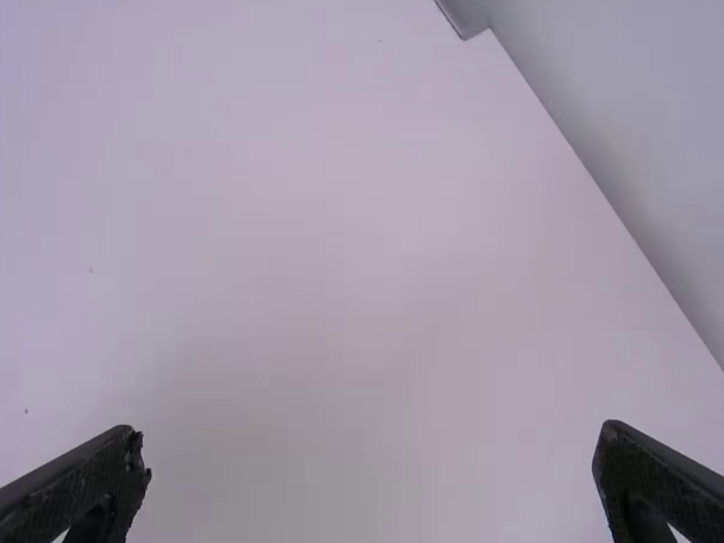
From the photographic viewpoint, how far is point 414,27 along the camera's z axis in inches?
12.42

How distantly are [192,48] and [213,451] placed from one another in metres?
0.208

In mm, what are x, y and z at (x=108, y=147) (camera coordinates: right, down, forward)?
(-122, -60, 226)

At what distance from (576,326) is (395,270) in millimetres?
139

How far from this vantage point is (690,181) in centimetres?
32.8

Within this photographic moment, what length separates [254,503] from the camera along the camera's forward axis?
217 mm

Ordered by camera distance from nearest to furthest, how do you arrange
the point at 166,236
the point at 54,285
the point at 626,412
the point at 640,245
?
the point at 54,285 → the point at 166,236 → the point at 626,412 → the point at 640,245

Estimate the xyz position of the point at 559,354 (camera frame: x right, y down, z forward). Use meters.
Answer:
(0.129, 0.054, 0.304)

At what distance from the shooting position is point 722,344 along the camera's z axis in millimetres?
377

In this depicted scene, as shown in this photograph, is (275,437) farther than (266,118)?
No

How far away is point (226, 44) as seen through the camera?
0.854 ft

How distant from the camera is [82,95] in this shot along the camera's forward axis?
0.226m

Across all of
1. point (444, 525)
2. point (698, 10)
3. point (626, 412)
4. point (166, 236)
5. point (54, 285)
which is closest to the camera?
point (54, 285)

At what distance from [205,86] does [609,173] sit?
304 millimetres

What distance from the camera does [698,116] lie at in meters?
0.303

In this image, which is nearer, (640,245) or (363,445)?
(363,445)

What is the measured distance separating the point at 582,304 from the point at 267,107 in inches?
9.55

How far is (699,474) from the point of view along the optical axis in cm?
6.7

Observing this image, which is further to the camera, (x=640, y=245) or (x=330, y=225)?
(x=640, y=245)

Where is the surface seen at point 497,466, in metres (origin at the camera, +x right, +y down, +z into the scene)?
(0.079, 0.114, 0.269)

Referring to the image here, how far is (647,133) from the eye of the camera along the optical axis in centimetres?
33.1

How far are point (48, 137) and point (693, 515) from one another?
0.264 meters

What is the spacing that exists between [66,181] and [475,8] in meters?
0.303
